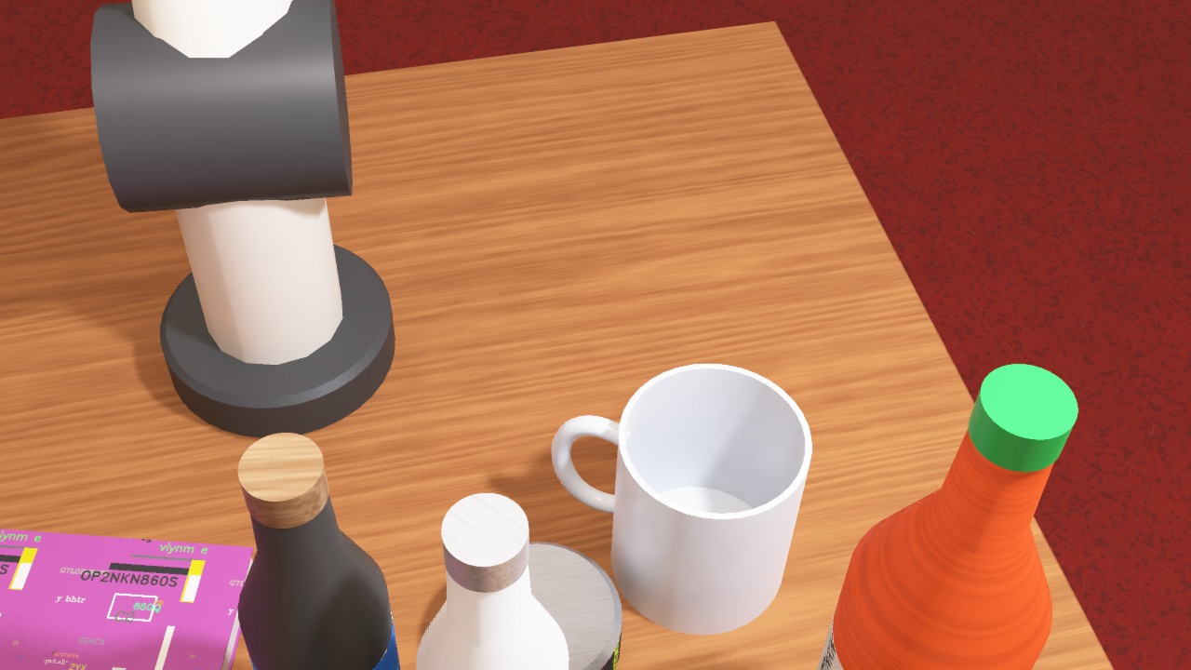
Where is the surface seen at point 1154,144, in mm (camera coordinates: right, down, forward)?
(790, -269, 2002)

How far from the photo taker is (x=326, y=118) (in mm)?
653

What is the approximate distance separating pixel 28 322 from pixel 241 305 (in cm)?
18.1

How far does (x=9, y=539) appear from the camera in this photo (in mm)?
728

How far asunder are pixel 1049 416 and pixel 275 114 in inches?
14.91

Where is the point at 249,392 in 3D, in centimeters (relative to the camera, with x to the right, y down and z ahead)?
(-18.9, 3.1, 77.3)

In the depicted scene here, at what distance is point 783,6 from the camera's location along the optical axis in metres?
2.19

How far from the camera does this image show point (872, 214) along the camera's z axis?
928mm

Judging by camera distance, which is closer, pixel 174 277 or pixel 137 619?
pixel 137 619

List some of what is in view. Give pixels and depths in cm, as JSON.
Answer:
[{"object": "mug", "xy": [706, 467], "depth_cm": 76.3}]

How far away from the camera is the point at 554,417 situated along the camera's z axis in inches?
31.94

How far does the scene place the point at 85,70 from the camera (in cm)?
204.6

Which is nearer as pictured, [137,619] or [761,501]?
[137,619]

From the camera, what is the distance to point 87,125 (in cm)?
96.5

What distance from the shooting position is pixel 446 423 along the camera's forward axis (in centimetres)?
80.6

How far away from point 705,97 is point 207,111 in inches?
17.43

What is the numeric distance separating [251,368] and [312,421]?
44mm

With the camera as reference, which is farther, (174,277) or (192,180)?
(174,277)
